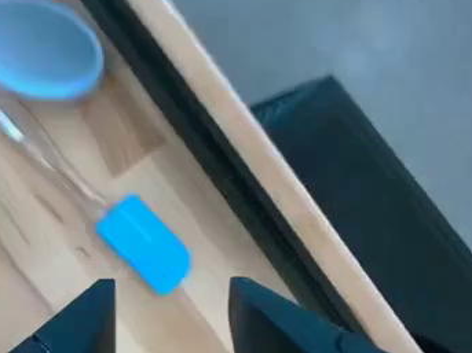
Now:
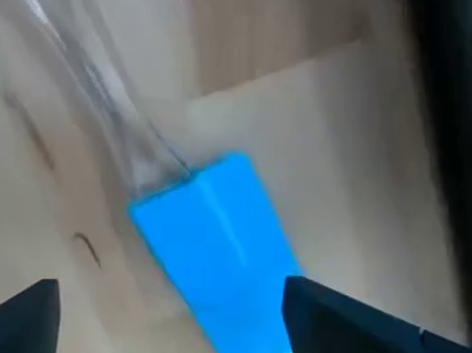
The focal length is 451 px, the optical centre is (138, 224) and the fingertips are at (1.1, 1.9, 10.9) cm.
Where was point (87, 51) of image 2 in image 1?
[65, 173]
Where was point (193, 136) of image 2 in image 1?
[114, 194]
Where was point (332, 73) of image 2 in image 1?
[159, 160]
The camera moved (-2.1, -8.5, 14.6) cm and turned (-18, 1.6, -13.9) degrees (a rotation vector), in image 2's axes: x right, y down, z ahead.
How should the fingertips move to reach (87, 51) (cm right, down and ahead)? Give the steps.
Match in image 1: (65, 173)
Lens distortion: small
Corrected for the turn = (65, 173) rotated by (18, -1.6, 13.9) degrees = (79, -1)
Parallax in y = -1 - 51 = -52 px
Pixels from centre = -1 - 224 = -225 px
Depth = (focal length * move down - pixels from centre * move ahead) / parallax = (451 * (-8.5) - (-225) * 14.6) / (-52) = (-3833.5 - (-3285)) / (-52) = -548.5 / (-52) = 10.5 cm
Right of the camera = (x - centre x) * depth / focal length = (87 - 138) * 10.5 / 451 = -1.2 cm
Down from the camera = (y - centre y) * depth / focal length = (51 - 224) * 10.5 / 451 = -4.0 cm
Offset = (right, down, depth) - fingertips = (-1.2, -4.0, 10.5) - (1.1, 1.9, 10.9) = (-2.3, -5.9, -0.4) cm
Between the fingers? no
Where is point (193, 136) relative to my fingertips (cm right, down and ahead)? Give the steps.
Match in image 1: (114, 194)
Lens distortion: small
Corrected for the turn = (114, 194) rotated by (18, -1.6, 13.9) degrees = (126, 38)
Parallax in y = 38 - 136 = -98 px
Pixels from centre = 38 - 224 = -186 px
Depth = (focal length * move down - pixels from centre * move ahead) / parallax = (451 * (-8.5) - (-186) * 14.6) / (-98) = (-3833.5 - (-2715.6)) / (-98) = -1117.9 / (-98) = 11.4 cm
Right of the camera = (x - centre x) * depth / focal length = (193 - 138) * 11.4 / 451 = 1.4 cm
Down from the camera = (y - centre y) * depth / focal length = (136 - 224) * 11.4 / 451 = -2.2 cm
Offset = (right, down, depth) - fingertips = (1.4, -2.2, 11.4) - (1.1, 1.9, 10.9) = (0.3, -4.1, 0.5) cm
Between the fingers? no
